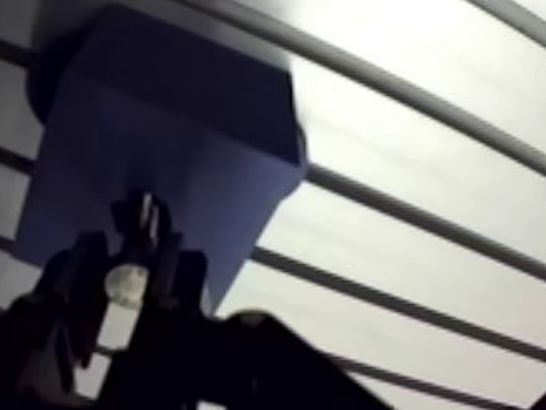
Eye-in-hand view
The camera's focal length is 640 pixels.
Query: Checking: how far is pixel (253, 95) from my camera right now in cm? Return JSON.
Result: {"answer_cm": 21.0}
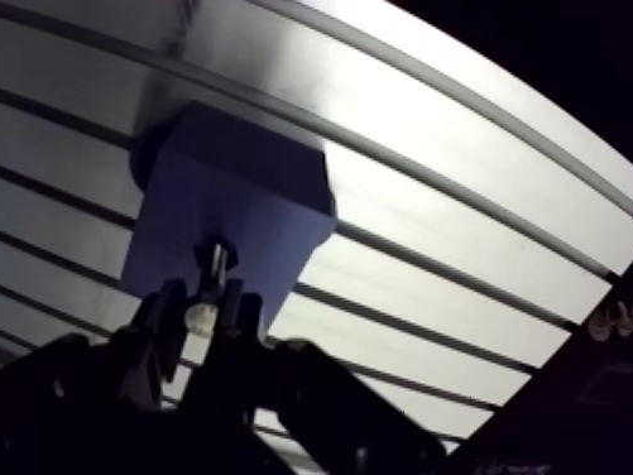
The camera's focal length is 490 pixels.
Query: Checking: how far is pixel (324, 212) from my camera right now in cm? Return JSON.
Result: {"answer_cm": 19.6}
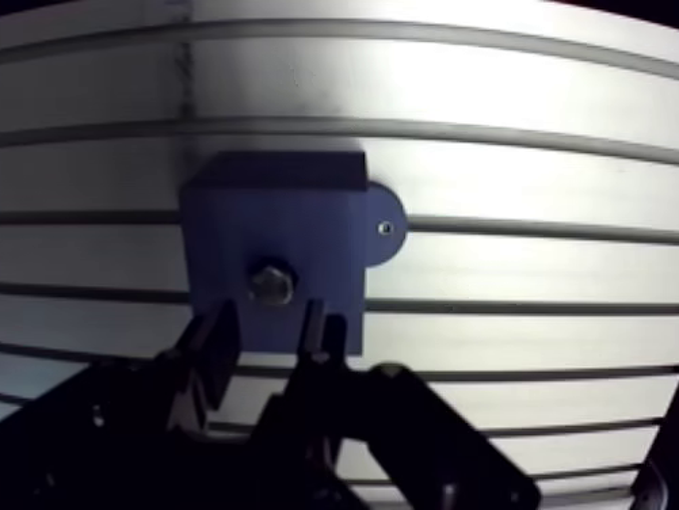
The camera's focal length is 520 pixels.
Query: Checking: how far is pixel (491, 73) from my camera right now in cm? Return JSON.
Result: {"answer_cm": 23.9}
